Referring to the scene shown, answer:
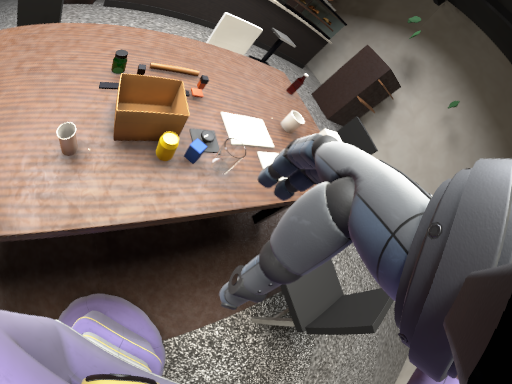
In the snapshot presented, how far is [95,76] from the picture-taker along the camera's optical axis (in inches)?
19.71

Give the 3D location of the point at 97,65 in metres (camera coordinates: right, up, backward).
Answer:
(-0.594, 0.474, -0.518)

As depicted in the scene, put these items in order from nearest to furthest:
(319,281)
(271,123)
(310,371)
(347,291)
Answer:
(271,123) → (319,281) → (310,371) → (347,291)

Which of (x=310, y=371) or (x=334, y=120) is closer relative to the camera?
(x=310, y=371)

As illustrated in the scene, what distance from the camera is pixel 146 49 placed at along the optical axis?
0.699m

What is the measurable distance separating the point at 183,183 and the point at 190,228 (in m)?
0.805

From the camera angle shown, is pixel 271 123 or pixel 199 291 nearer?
pixel 271 123

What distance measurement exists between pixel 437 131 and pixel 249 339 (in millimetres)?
4565

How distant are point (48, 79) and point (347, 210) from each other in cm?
88.7

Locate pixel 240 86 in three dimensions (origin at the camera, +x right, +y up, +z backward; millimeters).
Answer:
(-79, 535, -964)

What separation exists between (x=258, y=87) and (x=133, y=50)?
689 millimetres

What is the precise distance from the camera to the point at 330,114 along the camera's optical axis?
11.868ft

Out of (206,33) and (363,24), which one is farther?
(363,24)

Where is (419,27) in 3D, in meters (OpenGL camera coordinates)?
(3.640, 3.663, -2.549)

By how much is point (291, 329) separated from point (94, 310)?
134.8 centimetres

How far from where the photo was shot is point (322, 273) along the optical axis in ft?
3.688

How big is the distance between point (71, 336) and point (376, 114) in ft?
16.867

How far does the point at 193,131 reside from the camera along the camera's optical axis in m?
0.653

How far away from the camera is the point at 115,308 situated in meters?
0.678

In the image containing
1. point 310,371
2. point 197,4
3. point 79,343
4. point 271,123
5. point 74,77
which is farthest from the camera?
point 197,4

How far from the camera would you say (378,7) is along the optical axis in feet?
10.195

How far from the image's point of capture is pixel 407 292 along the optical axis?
3.5cm

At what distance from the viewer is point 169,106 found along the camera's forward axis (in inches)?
25.18
